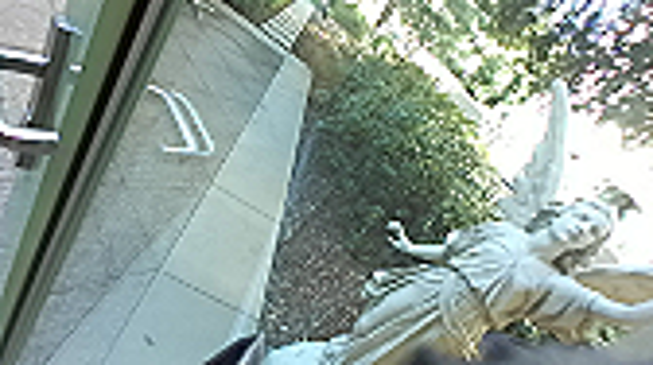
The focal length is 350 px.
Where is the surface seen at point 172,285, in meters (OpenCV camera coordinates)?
(-0.592, 0.401, 1.365)

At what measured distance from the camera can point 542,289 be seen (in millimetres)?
935

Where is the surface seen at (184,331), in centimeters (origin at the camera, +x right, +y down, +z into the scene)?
(-55.0, 58.5, 137.1)

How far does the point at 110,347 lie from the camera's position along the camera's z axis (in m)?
1.30

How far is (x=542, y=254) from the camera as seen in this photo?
0.93m

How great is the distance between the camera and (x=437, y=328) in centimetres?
101.2

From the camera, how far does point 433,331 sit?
39.92 inches

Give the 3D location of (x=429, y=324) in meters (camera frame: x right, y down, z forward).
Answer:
(0.297, 0.407, 1.006)

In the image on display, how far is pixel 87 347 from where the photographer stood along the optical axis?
1.26 meters

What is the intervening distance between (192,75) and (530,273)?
958 millimetres

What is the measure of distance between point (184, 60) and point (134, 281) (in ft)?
3.29

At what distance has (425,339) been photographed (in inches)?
40.24

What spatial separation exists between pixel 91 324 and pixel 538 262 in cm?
146.9

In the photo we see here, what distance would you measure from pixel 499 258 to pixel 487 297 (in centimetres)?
11.3

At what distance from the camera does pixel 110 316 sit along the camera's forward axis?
4.230ft

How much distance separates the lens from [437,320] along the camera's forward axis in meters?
1.01
